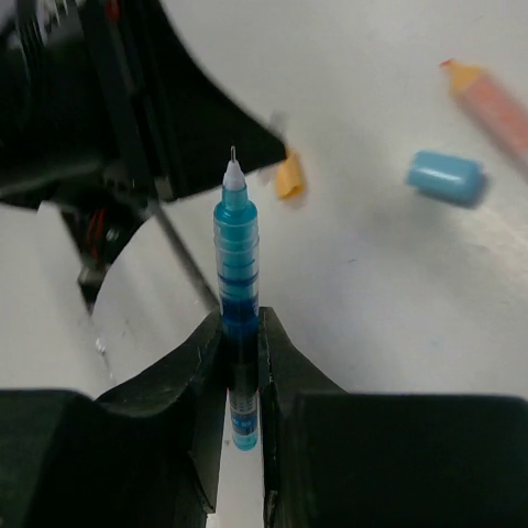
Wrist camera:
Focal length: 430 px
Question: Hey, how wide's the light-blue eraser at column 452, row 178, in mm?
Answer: 25mm

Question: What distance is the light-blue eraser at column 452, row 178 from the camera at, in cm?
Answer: 25cm

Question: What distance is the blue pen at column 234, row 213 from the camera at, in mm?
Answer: 89mm

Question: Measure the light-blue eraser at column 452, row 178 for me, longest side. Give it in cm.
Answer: 4cm

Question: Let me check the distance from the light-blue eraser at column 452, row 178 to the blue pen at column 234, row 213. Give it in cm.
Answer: 20cm

